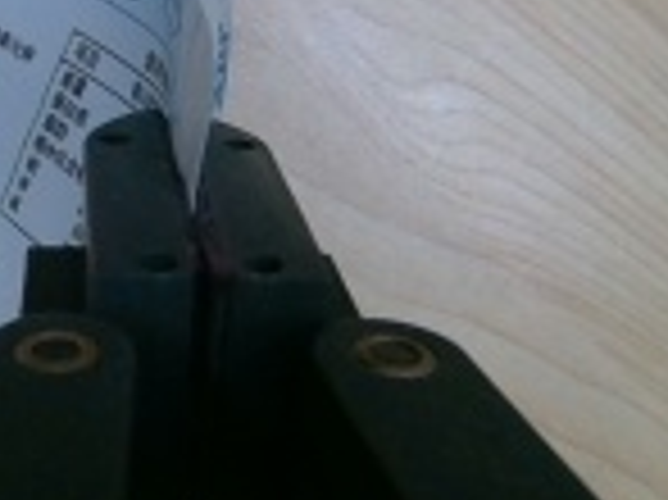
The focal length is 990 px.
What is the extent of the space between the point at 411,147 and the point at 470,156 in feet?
0.053

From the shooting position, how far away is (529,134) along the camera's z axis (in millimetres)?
266

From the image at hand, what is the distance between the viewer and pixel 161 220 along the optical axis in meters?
0.089

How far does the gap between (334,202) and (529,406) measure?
0.075 meters

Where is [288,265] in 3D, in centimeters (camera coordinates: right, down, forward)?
(-0.4, 0.1, 8.4)

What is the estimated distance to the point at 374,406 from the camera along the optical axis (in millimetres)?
71

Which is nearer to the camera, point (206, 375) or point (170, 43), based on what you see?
point (206, 375)

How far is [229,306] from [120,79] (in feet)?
0.178

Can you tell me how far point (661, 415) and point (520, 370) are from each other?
4.4 centimetres

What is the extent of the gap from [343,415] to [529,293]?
20.5 cm

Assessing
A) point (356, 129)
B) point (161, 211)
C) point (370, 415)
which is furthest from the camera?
point (356, 129)

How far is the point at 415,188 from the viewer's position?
0.255 meters

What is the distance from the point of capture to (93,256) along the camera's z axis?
0.081 meters

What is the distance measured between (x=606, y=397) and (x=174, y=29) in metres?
0.201

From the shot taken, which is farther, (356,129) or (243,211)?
(356,129)

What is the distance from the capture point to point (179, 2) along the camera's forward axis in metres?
0.112

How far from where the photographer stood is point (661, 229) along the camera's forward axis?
0.934 feet

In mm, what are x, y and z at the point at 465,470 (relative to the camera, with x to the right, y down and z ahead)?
(8, 13, 66)

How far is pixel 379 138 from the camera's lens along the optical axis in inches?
9.82

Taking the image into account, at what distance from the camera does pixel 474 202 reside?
10.31 inches

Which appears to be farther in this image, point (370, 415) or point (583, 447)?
point (583, 447)

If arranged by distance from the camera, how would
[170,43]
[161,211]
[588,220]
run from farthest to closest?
1. [588,220]
2. [170,43]
3. [161,211]

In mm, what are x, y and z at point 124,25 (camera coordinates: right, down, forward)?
(-26, -29, 122)
